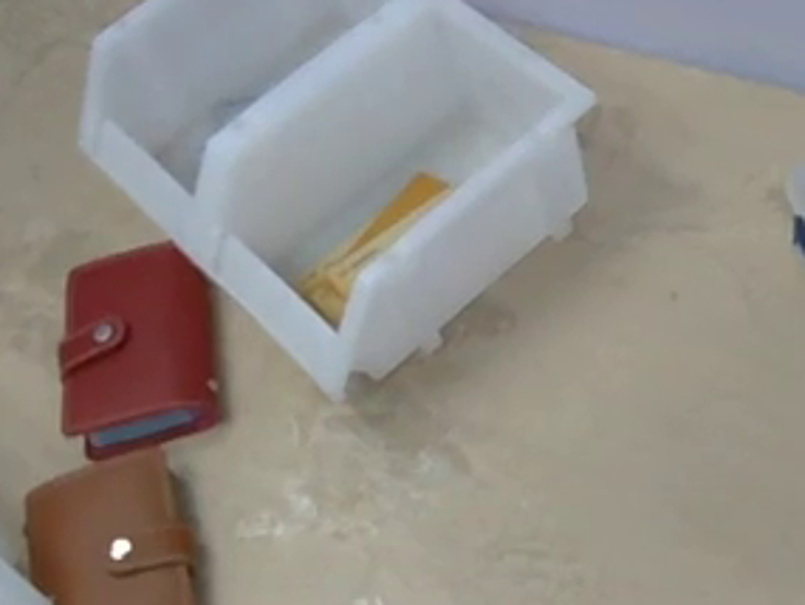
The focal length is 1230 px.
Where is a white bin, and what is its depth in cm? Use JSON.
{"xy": [300, 83], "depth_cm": 60.3}
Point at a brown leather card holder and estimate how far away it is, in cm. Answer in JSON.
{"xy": [111, 544], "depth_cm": 56.7}
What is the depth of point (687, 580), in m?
0.537
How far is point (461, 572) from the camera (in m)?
0.557
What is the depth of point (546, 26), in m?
0.705
